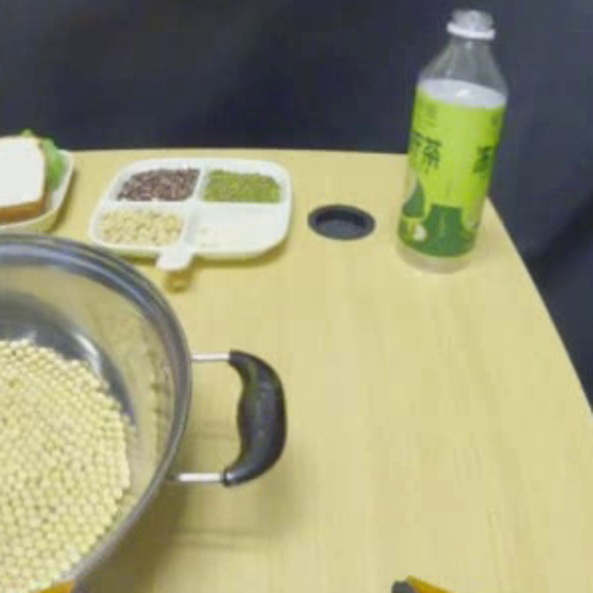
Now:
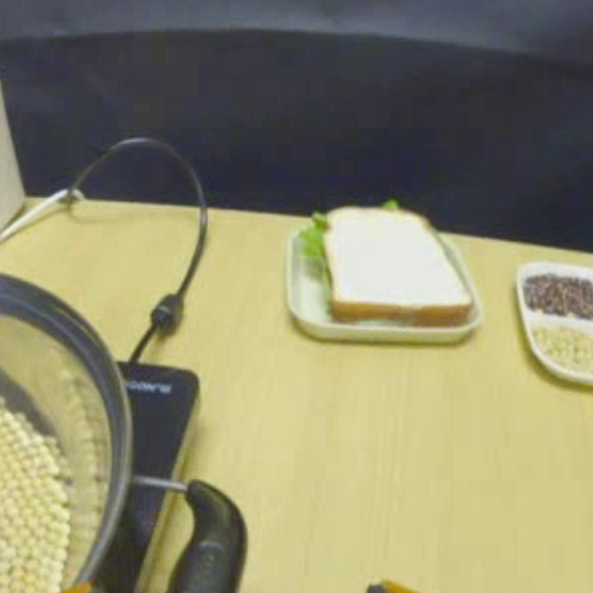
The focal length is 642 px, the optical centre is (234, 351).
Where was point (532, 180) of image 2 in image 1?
[198, 95]
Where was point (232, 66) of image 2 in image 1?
out of view
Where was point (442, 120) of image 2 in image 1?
[101, 55]
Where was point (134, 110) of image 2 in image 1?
out of view
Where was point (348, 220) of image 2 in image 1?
out of view
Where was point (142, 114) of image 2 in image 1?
out of view
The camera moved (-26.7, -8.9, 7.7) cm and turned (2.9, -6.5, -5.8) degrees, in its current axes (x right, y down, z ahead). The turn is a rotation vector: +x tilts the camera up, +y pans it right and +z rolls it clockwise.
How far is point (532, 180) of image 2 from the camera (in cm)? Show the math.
Same point in image 1: (198, 95)
Lens distortion: too large to triangulate
Estimated depth ~ 65.6 cm
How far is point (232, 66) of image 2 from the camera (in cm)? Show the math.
Same point in image 1: out of view, so can't triangulate
Estimated depth ~ 63.7 cm
